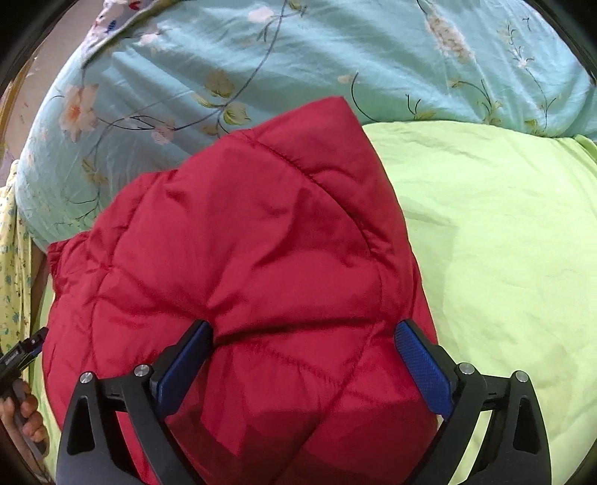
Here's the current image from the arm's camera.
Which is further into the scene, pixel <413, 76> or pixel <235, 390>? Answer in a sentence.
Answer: That's pixel <413, 76>.
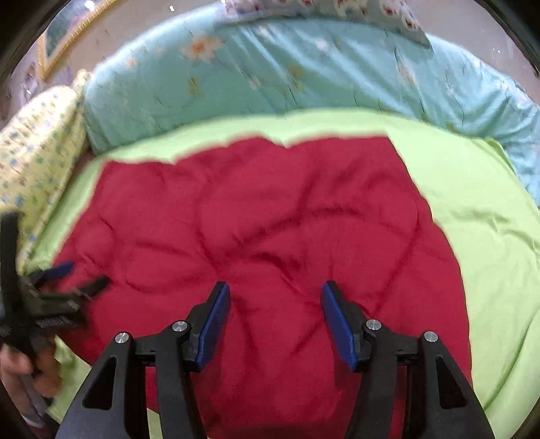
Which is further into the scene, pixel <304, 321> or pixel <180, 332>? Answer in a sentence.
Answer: That's pixel <304, 321>.
